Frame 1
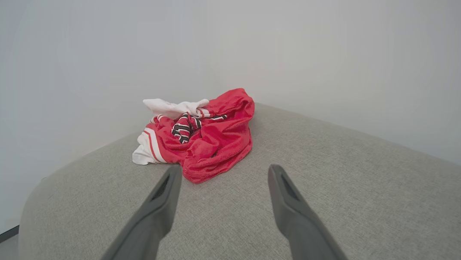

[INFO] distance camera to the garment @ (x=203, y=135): 13.0 inches
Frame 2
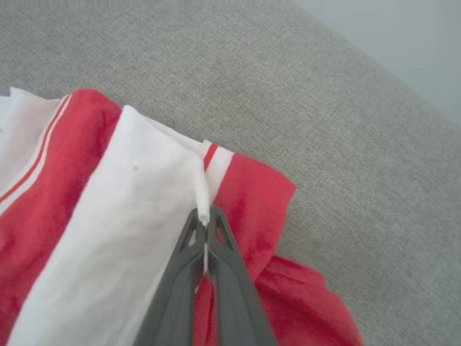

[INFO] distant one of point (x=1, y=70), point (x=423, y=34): Point (x=423, y=34)
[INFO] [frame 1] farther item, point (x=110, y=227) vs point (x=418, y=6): Point (x=418, y=6)
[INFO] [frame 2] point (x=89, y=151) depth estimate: 4.4 inches
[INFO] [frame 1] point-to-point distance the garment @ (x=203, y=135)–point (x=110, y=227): 6.8 inches
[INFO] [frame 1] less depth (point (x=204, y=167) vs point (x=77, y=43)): Point (x=204, y=167)
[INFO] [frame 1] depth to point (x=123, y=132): 34.4 inches
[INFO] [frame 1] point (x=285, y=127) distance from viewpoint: 15.4 inches
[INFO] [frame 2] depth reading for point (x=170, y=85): 6.3 inches
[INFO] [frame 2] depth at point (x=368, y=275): 6.0 inches
